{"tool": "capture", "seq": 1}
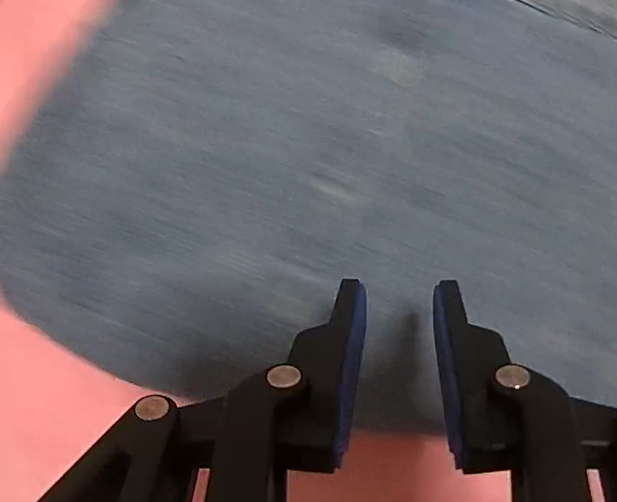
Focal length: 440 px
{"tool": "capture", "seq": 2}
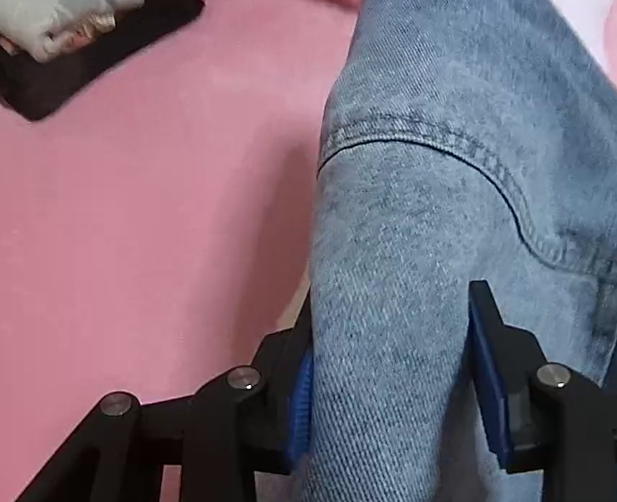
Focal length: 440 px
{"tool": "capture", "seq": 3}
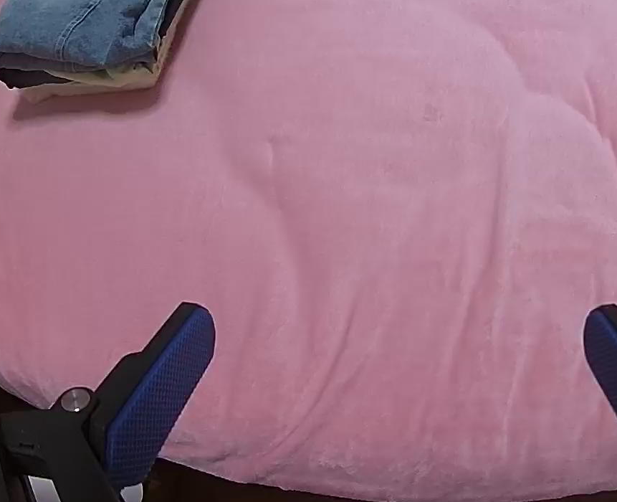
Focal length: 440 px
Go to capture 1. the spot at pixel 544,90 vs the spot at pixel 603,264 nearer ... the spot at pixel 603,264
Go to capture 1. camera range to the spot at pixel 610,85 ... 15 centimetres
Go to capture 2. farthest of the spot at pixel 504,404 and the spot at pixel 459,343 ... the spot at pixel 459,343
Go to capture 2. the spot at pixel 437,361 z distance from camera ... 10 centimetres
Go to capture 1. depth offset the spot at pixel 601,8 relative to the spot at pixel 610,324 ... 3 centimetres
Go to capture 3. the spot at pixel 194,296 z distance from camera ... 49 centimetres
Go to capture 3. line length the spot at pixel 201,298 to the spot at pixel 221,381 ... 9 centimetres
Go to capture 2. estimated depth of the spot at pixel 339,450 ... 9 centimetres
